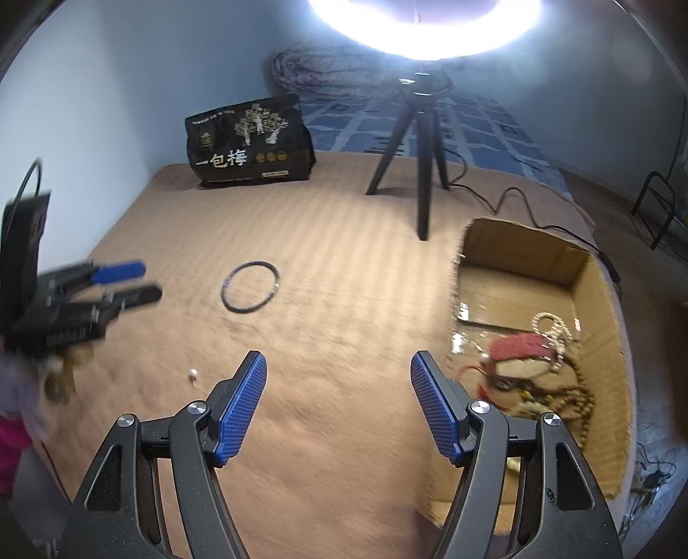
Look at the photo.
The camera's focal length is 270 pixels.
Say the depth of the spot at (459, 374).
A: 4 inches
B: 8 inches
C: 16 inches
B
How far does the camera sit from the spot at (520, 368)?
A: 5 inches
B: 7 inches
B
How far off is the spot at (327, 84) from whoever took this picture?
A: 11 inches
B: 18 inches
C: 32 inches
C
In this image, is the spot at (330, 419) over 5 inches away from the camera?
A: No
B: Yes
B
